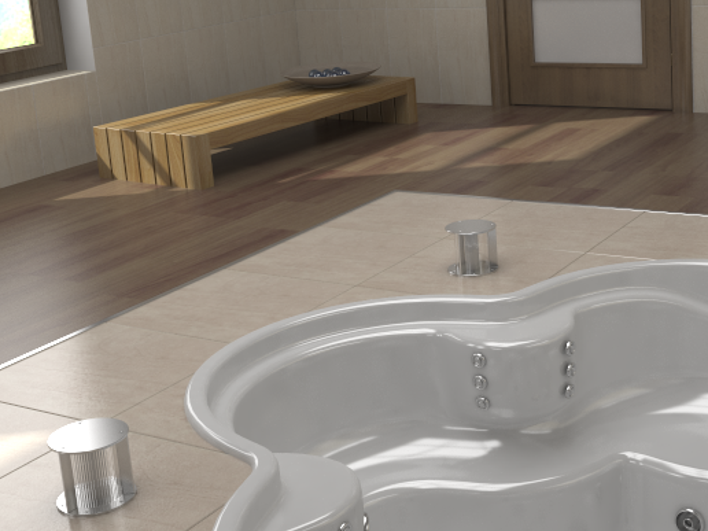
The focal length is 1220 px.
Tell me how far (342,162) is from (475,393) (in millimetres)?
2121

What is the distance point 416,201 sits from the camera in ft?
14.5

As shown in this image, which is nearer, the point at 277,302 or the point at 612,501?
the point at 612,501

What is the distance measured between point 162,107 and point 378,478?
3164 mm

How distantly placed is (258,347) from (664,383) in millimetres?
1175

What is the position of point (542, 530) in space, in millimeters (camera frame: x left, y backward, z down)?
(-486, -3160, 678)

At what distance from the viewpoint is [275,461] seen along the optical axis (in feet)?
8.08

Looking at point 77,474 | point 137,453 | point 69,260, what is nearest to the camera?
point 77,474

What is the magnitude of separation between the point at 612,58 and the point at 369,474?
10.4ft

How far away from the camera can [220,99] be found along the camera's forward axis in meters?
5.66

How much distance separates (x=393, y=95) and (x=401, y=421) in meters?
2.69

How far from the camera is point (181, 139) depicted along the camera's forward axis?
488cm

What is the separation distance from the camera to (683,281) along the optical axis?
11.2 feet

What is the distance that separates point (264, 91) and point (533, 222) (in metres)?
2.17

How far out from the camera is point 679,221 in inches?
153

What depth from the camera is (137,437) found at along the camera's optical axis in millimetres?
2677

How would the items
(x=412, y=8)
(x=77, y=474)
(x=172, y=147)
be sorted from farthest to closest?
(x=412, y=8) → (x=172, y=147) → (x=77, y=474)

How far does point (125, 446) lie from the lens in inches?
94.0

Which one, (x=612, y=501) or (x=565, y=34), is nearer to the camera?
(x=612, y=501)

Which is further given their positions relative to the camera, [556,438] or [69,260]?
[69,260]

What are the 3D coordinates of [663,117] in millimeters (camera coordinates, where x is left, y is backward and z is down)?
(-1436, -5534, -685)

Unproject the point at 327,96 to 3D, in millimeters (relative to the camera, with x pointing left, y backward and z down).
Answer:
(121, -5493, -764)

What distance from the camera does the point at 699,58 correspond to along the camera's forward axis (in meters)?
5.49
